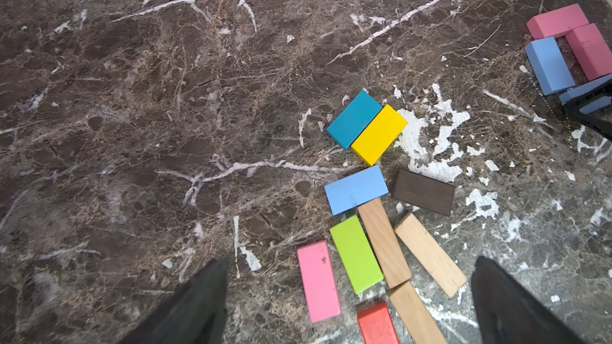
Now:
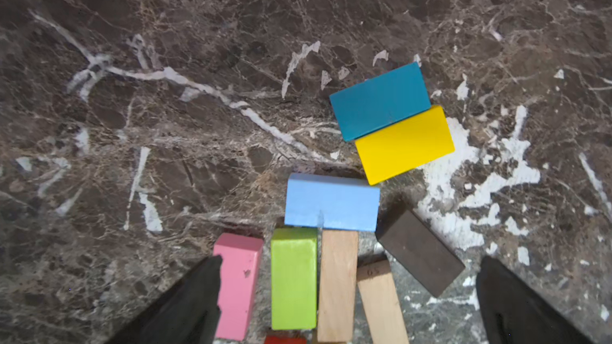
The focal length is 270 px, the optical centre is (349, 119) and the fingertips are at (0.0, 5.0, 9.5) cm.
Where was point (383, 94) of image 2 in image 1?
[354, 114]
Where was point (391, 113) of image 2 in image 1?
[363, 121]
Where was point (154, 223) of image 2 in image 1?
[255, 264]
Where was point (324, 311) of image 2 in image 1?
[384, 263]
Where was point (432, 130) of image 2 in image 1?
[390, 118]
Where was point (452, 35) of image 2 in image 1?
[376, 69]
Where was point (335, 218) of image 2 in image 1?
[361, 196]
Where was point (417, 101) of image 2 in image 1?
[374, 109]
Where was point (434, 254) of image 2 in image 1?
[431, 187]
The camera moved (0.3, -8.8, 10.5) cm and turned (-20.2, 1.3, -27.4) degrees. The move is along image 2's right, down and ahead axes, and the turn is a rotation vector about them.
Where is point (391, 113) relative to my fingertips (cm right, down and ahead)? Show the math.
Same point in image 1: (363, 121)
Lens distortion: small
Corrected for the turn = (363, 121) rotated by (20.2, -1.3, 27.4) degrees = (378, 31)
Parallax in y = 31 - 113 = -82 px
Pixels from centre = 31 - 119 = -88 px
Depth = (focal length * move down - pixels from centre * move ahead) / parallax = (270 * (-8.8) - (-88) * 10.5) / (-82) = (-2376 - (-924)) / (-82) = -1452 / (-82) = 17.7 cm
Right of the camera = (x - centre x) * depth / focal length = (391 - 349) * 17.7 / 270 = 2.8 cm
Down from the camera = (y - centre y) * depth / focal length = (113 - 119) * 17.7 / 270 = -0.4 cm
Offset = (right, down, depth) - fingertips = (2.8, -0.4, 17.7) - (0.0, 5.0, 9.5) = (2.8, -5.4, 8.2) cm
If I closed now, would that point be between the fingertips? no
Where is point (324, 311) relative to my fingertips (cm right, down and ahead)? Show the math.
Same point in image 1: (384, 263)
Lens distortion: small
Corrected for the turn = (384, 263) rotated by (20.2, -1.3, 27.4) degrees = (333, 158)
Parallax in y = 158 - 311 = -153 px
Pixels from centre = 158 - 119 = 39 px
Depth = (focal length * move down - pixels from centre * move ahead) / parallax = (270 * (-8.8) - 39 * 10.5) / (-153) = (-2376 - 409.5) / (-153) = -2785.5 / (-153) = 18.2 cm
Right of the camera ≈ -1.7 cm
Down from the camera ≈ 12.1 cm
Offset = (right, down, depth) - fingertips = (-1.7, 12.1, 18.2) - (0.0, 5.0, 9.5) = (-1.7, 7.1, 8.7) cm
If I closed now, would that point be between the fingertips? no
